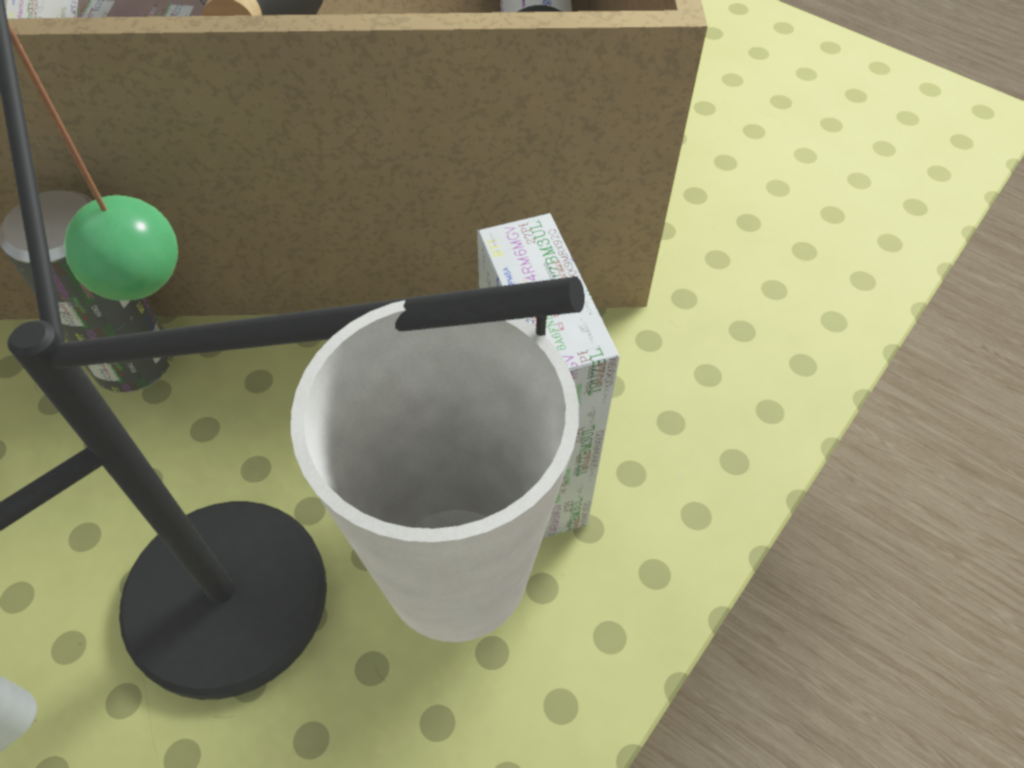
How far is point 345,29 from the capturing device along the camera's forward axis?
42.5 cm

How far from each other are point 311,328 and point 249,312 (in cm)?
39.2

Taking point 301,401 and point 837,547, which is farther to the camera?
point 837,547

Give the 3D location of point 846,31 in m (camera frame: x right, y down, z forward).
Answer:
(0.300, -0.316, 0.788)

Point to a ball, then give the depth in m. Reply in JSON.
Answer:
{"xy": [121, 248], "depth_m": 0.417}

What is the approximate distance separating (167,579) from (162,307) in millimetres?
200

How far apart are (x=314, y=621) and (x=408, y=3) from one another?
0.577 metres

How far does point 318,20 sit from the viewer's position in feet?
1.408

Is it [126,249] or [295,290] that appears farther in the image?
[295,290]

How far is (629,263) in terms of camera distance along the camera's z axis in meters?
0.574

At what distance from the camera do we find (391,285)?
0.585m

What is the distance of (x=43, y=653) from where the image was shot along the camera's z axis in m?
0.477

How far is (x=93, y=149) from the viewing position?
1.579ft

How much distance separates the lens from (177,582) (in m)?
0.485

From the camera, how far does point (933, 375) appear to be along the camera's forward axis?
64.07 inches

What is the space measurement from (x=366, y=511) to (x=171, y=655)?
0.272 meters

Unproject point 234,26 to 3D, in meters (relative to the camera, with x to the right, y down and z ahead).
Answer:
(-0.135, -0.174, 0.426)

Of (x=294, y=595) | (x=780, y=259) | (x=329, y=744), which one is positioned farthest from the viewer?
(x=780, y=259)
